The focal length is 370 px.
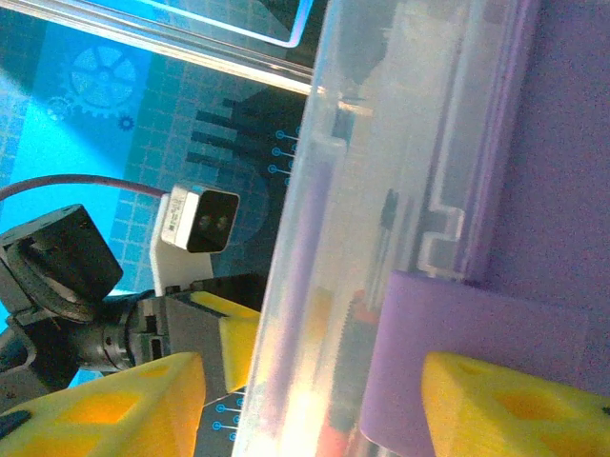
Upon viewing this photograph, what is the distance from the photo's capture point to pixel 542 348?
0.09 m

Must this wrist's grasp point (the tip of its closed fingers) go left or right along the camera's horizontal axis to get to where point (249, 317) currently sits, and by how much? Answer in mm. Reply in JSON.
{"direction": "left", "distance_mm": 29}

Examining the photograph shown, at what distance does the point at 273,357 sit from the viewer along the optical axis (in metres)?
0.12

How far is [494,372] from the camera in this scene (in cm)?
7.5

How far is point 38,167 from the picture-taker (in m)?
0.69

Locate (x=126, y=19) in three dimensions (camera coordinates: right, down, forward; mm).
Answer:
(-333, -394, 682)

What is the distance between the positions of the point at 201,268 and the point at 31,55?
712 mm

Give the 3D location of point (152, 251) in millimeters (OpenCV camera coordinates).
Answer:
(-94, 12, 227)

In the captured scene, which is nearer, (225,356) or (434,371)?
(434,371)

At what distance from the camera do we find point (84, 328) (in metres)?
0.26

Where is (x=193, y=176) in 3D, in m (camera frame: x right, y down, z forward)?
(-0.226, -0.112, 0.748)

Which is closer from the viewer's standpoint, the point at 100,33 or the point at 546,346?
the point at 546,346

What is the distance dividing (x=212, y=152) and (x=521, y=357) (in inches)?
28.93

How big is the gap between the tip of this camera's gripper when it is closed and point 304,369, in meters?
0.03

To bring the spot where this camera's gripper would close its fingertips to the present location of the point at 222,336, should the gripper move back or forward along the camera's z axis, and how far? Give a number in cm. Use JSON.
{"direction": "forward", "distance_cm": 7.3}

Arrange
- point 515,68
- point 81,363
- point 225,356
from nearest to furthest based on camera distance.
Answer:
point 515,68
point 225,356
point 81,363

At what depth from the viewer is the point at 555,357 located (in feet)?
0.28

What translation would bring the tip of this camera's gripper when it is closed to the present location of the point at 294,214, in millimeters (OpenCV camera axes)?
(-5, -40, 29)

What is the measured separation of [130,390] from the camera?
0.231 ft

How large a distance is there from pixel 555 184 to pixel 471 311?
0.176ft

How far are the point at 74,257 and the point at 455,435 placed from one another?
0.807 ft

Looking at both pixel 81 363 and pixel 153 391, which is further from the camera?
pixel 81 363

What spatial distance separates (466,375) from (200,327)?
12.6 centimetres

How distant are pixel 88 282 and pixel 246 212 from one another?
0.53 m

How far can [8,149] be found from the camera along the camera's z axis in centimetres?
68.1

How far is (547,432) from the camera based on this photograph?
57 millimetres

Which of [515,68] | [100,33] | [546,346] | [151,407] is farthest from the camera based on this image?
[100,33]
